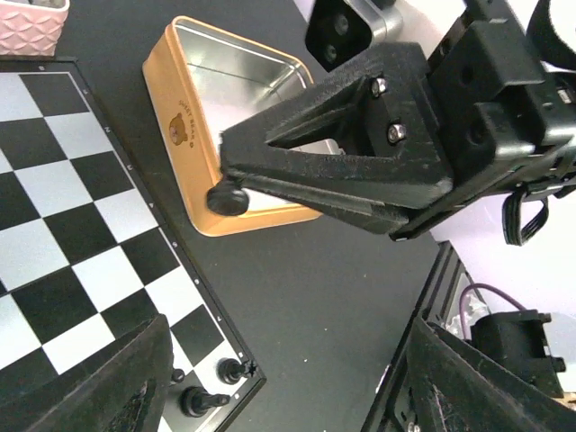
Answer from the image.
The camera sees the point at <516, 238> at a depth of 16.2cm.
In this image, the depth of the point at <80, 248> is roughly 21.1cm.
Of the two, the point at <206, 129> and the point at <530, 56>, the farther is the point at <206, 129>.
